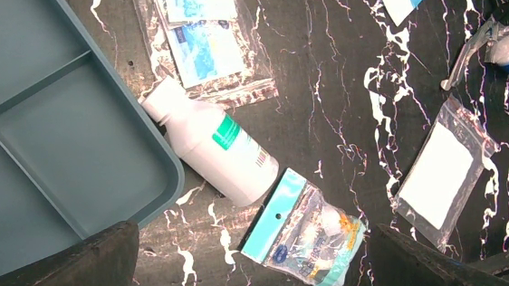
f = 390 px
A gripper closing on the white bottle near (210,141) needs an opening of about 4.1 cm.
From the viewpoint of this photo, the divided teal tray is 25.1 cm away.
The overall length of the white bottle near (210,141) works out to 9.9 cm.
In camera coordinates, the white bottle near (210,141) has a depth of 25.4 cm.
